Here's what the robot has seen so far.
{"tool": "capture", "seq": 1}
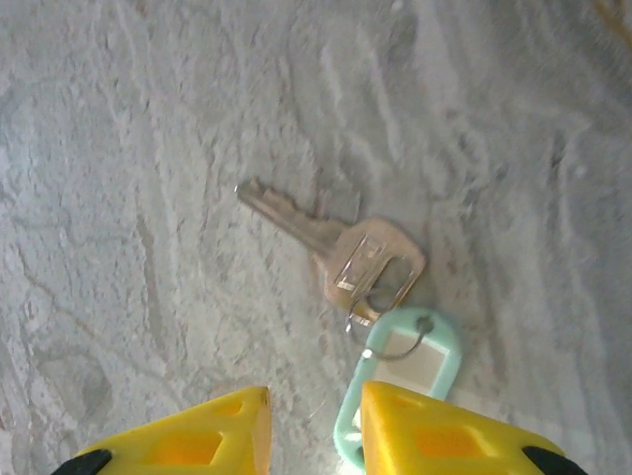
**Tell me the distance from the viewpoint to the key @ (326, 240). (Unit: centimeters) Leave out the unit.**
10.7

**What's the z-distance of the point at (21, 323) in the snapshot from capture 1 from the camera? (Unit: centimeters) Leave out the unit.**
15.7

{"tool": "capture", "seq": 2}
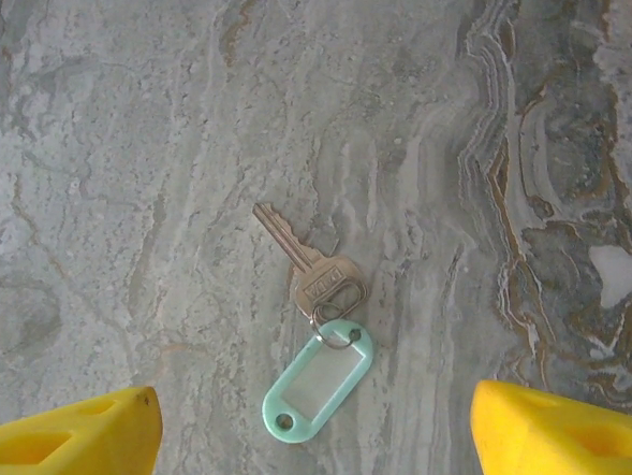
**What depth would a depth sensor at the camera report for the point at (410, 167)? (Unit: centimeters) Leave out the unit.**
15.6

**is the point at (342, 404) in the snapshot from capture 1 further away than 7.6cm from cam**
Yes

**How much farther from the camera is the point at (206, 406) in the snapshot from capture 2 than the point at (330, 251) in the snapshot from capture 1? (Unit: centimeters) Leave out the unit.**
4.2

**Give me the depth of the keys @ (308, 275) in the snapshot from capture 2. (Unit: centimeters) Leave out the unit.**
15.3

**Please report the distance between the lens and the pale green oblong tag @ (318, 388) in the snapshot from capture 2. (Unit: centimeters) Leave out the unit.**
14.7

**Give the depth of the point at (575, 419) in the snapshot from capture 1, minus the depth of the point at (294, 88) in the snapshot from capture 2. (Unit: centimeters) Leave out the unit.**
-7.2

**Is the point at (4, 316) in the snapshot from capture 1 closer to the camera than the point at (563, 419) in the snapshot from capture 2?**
No

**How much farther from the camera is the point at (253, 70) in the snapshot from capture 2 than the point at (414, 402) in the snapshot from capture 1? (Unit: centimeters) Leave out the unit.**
8.5

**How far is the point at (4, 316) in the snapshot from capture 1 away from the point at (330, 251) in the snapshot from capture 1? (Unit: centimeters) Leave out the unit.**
13.9

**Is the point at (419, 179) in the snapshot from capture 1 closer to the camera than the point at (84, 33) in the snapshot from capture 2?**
Yes

